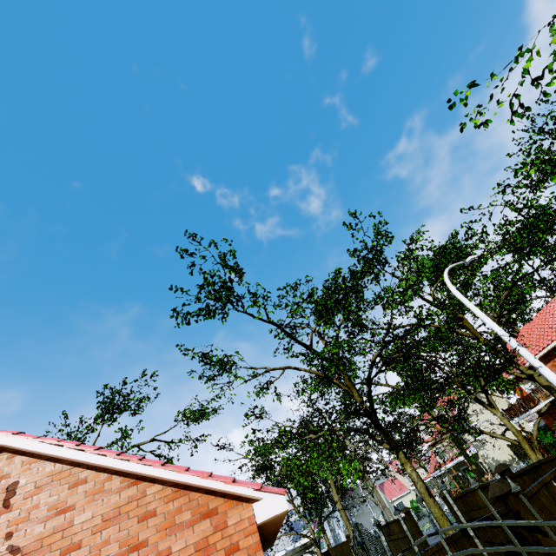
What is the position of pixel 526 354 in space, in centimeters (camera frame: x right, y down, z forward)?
(754, 230, 842)

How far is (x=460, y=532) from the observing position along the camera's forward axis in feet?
10.7

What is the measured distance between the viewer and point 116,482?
5570 mm

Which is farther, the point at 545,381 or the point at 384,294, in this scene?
the point at 545,381

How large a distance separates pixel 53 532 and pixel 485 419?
41318 mm

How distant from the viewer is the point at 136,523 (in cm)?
514

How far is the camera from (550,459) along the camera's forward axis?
209 inches

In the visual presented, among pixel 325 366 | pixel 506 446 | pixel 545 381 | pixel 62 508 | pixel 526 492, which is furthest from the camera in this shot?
pixel 506 446

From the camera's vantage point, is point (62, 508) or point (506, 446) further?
point (506, 446)

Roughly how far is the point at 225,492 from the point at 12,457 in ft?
14.9

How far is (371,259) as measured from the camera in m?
15.8

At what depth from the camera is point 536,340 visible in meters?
24.8

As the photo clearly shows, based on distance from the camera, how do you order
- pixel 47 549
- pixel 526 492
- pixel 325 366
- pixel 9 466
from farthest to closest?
pixel 325 366 → pixel 9 466 → pixel 47 549 → pixel 526 492

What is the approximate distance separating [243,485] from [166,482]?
1.61 meters

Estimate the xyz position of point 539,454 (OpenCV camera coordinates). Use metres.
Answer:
(8.01, 5.41, 8.50)

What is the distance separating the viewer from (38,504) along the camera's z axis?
528cm

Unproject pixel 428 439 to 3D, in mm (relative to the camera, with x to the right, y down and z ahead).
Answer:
(19875, 21249, 36656)

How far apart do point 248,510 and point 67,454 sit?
3803mm

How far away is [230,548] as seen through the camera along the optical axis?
4.95 m

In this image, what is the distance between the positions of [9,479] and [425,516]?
49.7 m

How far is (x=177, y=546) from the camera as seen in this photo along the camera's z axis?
495 cm

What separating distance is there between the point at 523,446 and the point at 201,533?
32.0 feet
